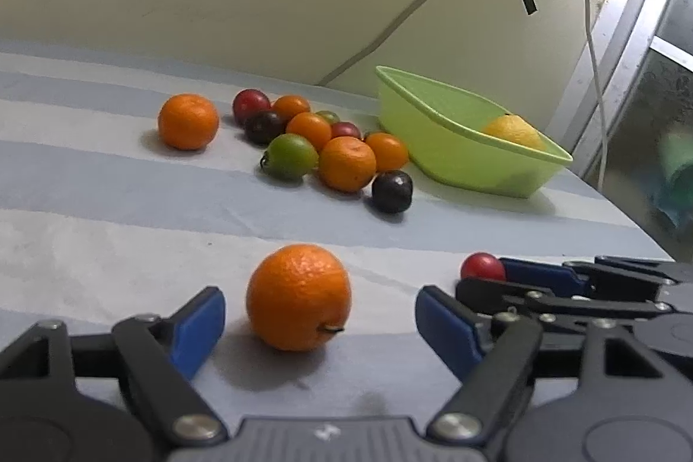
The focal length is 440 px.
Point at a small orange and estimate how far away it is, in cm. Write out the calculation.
Pixel: (297, 292)
Endpoints: (246, 297), (350, 297)
Size in the image = 350 - 246 = 104 px
Actual size: about 3.6 cm
Depth = focal length * actual size / size in the image = 440 * 3.6 / 104 = 15.2 cm
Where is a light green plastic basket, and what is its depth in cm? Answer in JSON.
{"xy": [436, 117], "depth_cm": 33.7}
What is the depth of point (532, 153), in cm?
35.3
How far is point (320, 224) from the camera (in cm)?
25.6
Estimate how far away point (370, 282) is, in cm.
22.4
